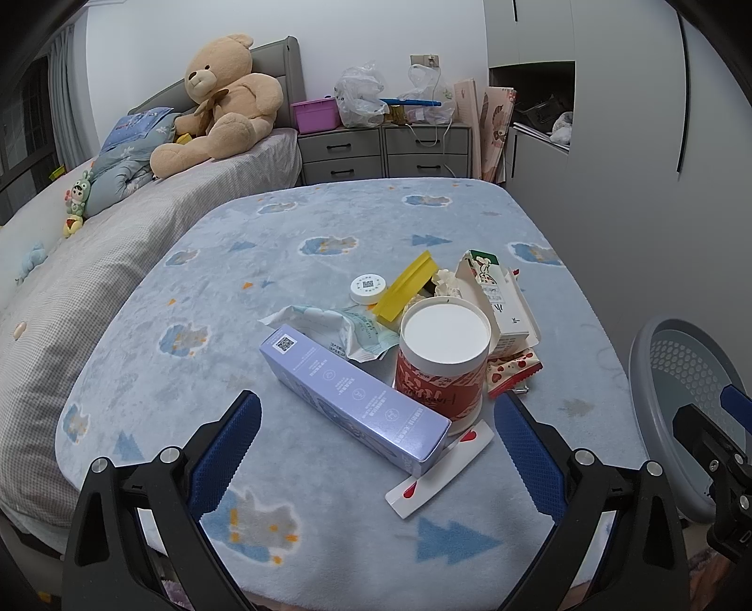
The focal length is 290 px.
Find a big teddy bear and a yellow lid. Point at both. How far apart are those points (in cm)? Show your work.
Big teddy bear: at (238, 102), depth ≈ 102.3 cm
Yellow lid: at (419, 272), depth ≈ 23.9 cm
Offset across the image ≈ 129.4 cm
Depth offset = 102.3 - 23.9 = 78.4 cm
Distance = √(offset across the image² + depth offset²) = √(129.4² + 78.4²) = 151.3 cm
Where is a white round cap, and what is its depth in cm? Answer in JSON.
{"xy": [366, 289], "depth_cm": 30.0}
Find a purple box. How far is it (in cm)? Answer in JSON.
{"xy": [408, 434], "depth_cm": 15.5}
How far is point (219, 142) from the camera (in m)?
0.83
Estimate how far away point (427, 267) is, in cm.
24.5
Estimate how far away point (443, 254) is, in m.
0.36
